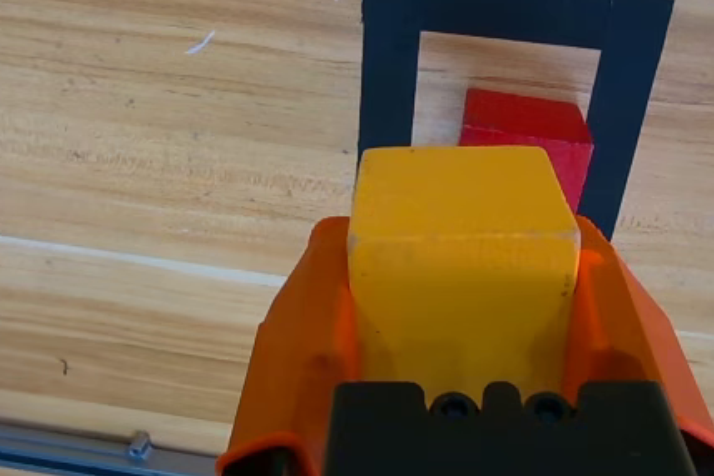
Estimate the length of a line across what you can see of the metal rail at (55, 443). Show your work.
Real size ~ 2.2 cm
Edge pixels: (52, 473), (58, 428)
Size in the image = sqrt((58 - 52)**2 + (473 - 428)**2) = 45 px
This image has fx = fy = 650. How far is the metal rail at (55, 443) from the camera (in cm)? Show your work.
Distance from the camera = focal length * real size / size in the image = 650 * 2.2 / 45 = 31.8 cm
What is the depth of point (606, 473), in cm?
7.1
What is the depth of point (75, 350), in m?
0.31
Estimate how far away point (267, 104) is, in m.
0.24
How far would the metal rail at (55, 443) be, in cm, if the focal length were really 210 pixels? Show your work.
Distance from the camera = focal length * real size / size in the image = 210 * 2.2 / 45 = 10.3 cm
